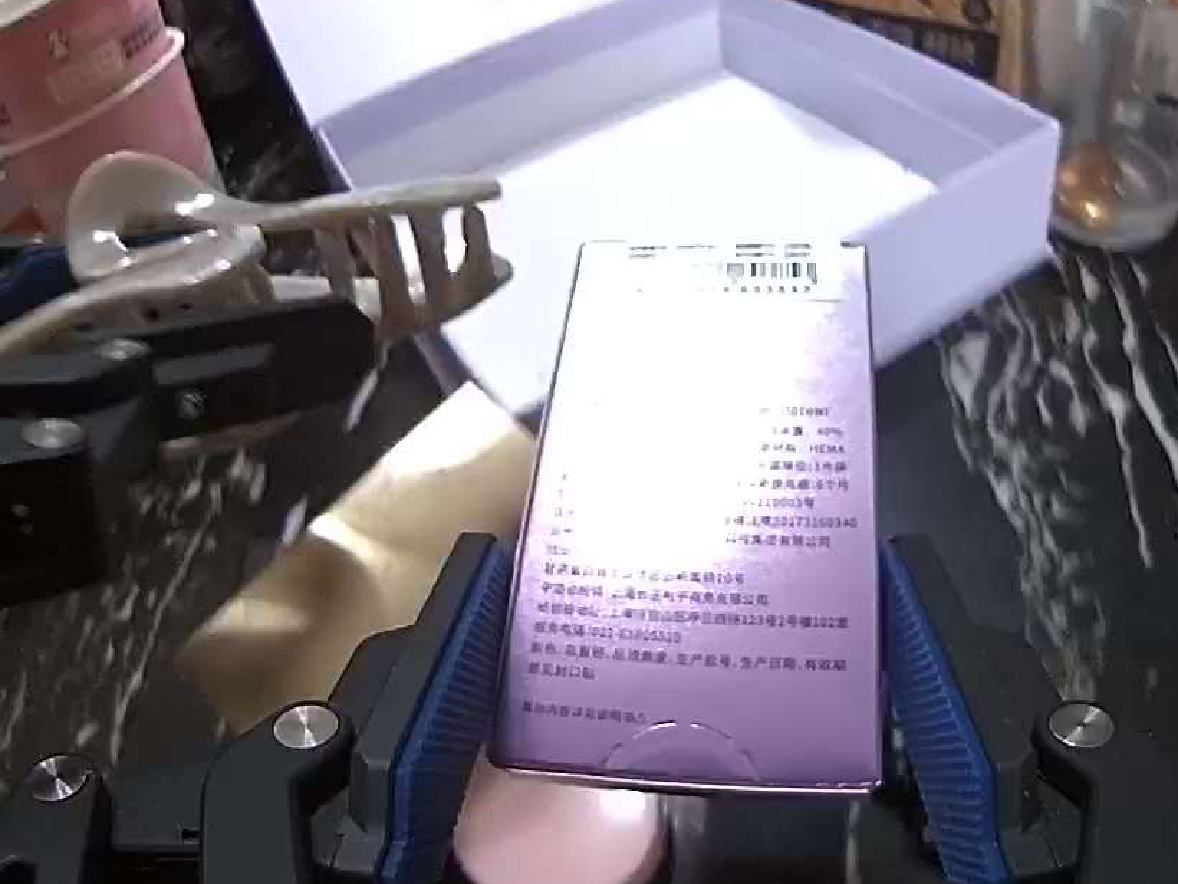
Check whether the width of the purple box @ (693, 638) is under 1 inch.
No.

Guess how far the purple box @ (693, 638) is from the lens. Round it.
11 centimetres.

